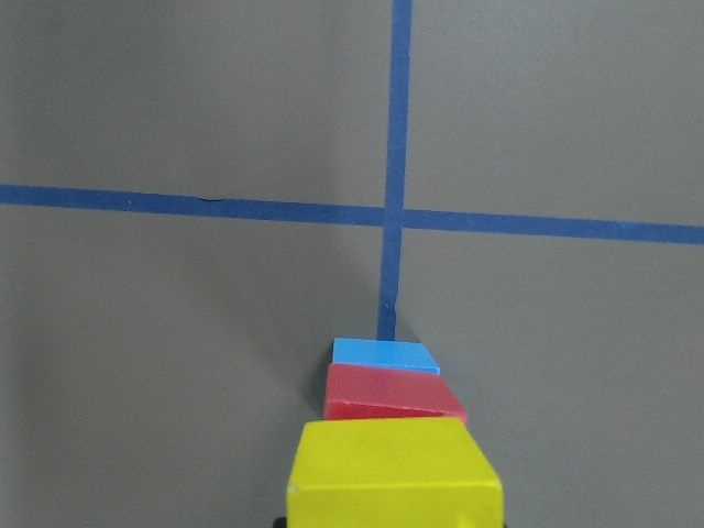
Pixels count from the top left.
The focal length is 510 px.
Calculate the distance from the surface at <414, 116> to the surface at <7, 22>. Give it in centimetres. Return JSON.
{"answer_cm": 21.1}
Report the depth value at the surface at <99, 143>. Give it in centimetres. Return JSON.
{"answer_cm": 26.2}
Is the surface at <345, 299> nearer than 10 centimeters to the camera or not? Return JSON.
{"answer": false}
